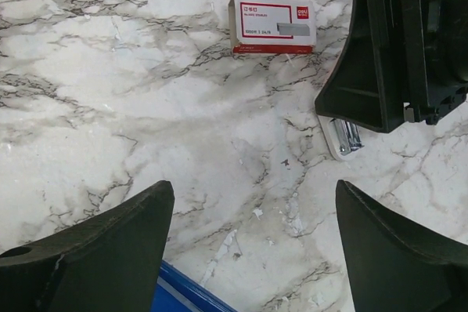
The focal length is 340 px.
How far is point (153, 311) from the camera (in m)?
0.205
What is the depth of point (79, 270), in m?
0.074
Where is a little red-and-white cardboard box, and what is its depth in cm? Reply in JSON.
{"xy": [272, 25], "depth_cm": 26.6}
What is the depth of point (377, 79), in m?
0.197
